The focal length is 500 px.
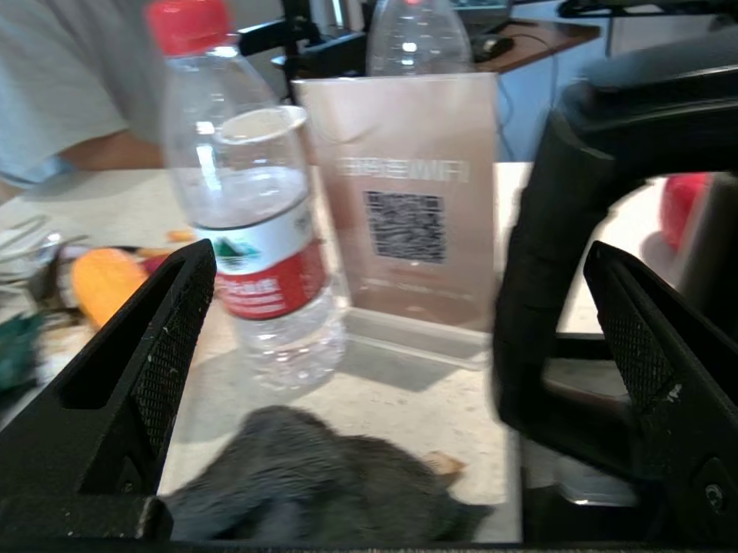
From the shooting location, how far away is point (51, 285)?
38.3 cm

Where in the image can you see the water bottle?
(251,222)

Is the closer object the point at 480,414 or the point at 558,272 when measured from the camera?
the point at 558,272

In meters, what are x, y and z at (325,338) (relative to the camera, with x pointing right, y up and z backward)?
(-0.026, -0.036, -0.292)

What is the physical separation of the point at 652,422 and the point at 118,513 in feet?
0.312

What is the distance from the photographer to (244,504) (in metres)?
0.178

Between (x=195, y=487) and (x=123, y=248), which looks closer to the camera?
(x=195, y=487)

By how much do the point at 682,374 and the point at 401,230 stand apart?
7.94 inches

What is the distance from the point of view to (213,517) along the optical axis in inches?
7.01

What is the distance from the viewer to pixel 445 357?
0.977 feet

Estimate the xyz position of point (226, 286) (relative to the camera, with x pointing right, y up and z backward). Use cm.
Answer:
(-7.3, -0.5, -25.4)

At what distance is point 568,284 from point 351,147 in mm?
158

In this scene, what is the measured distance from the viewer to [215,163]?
21.9 centimetres

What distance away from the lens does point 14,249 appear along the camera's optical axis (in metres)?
0.431

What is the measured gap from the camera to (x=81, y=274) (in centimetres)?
35.5

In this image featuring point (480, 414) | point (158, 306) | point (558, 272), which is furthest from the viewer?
point (480, 414)

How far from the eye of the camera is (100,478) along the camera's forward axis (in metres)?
0.070

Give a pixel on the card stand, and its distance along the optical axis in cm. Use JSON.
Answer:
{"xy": [404, 200], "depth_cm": 26.9}

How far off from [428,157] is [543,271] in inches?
5.06
